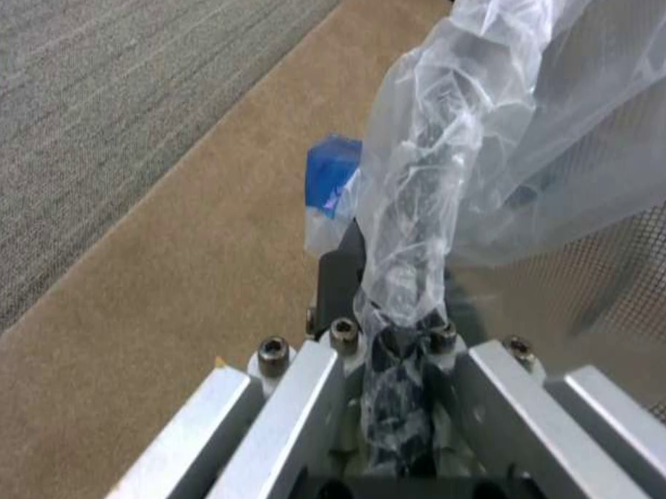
Q1. Is the gap between the camera and the spot at pixel (300, 149) smaller than 160cm? Write 1 for yes and 0 for no.
A1. 1

Q2. Is the spot at pixel (199, 279) farther from the camera than the spot at pixel (267, 124), or is it the other way around?
A2. Ranking the spot at pixel (199, 279) and the spot at pixel (267, 124) by depth, the farther comes out as the spot at pixel (267, 124).

Q3. How far is the spot at pixel (241, 253) from the spot at pixel (39, 110)? Round it.
A3. Taking depth into account, the spot at pixel (241, 253) and the spot at pixel (39, 110) are 35cm apart.

Q4. Compute the depth of the spot at pixel (182, 41) in camera coordinates. Round it.
A4. Along the camera's viewing axis, the spot at pixel (182, 41) is 71cm out.

Q5. Please report the distance between the lens and the spot at pixel (150, 417). Round it.
A5. The estimated depth of the spot at pixel (150, 417) from the camera is 42cm.

